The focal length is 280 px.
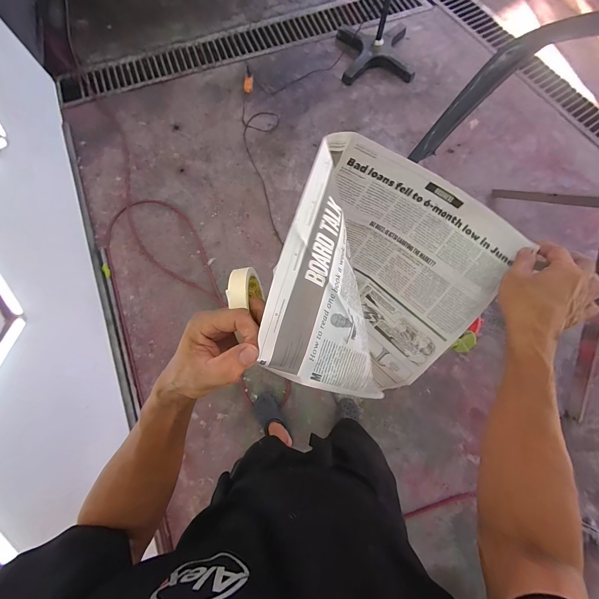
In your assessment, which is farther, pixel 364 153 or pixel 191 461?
pixel 191 461

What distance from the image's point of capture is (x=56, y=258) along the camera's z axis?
4.411 ft

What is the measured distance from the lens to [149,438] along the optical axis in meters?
0.311

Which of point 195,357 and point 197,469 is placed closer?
point 195,357

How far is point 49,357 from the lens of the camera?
3.619ft

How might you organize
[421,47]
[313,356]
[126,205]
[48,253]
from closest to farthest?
[313,356], [48,253], [126,205], [421,47]

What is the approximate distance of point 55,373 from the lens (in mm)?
1124

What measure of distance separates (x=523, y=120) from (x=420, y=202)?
2.252 meters

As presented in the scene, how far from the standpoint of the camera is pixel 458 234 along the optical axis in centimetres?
41.6

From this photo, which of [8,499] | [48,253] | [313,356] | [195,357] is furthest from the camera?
[48,253]

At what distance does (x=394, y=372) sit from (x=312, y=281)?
241 millimetres

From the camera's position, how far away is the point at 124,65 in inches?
77.93

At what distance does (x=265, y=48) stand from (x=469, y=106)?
167.4cm

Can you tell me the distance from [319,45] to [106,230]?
1.957 m

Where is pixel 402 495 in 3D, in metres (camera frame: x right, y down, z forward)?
(0.450, 0.857, 1.222)

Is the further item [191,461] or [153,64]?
[153,64]

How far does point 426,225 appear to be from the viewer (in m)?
0.427

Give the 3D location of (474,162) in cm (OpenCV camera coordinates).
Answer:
(108.7, -85.1, 173.5)

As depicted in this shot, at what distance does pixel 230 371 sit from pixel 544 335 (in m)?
0.340

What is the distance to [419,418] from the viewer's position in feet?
4.469

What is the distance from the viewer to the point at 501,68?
103.0cm

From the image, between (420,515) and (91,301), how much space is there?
186.6 cm

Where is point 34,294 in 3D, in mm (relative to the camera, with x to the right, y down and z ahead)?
(-1043, -18, 1100)
